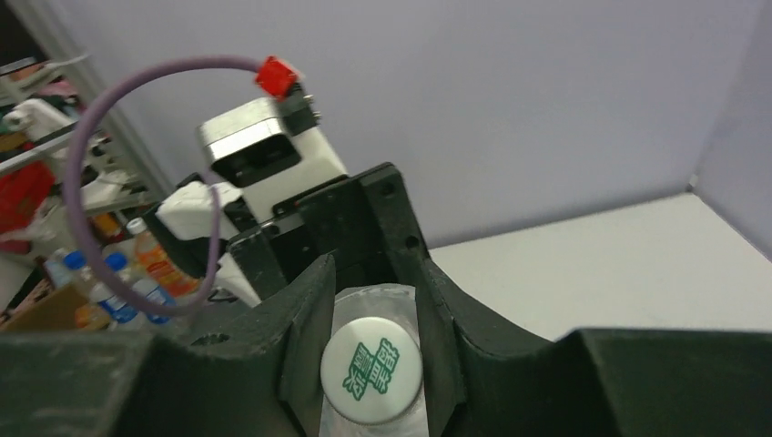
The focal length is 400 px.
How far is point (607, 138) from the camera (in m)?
0.750
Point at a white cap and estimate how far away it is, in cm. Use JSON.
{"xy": [370, 359], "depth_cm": 10.9}
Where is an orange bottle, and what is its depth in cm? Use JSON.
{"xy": [175, 289], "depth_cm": 81.3}
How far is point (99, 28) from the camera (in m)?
0.539
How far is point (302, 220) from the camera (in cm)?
22.7
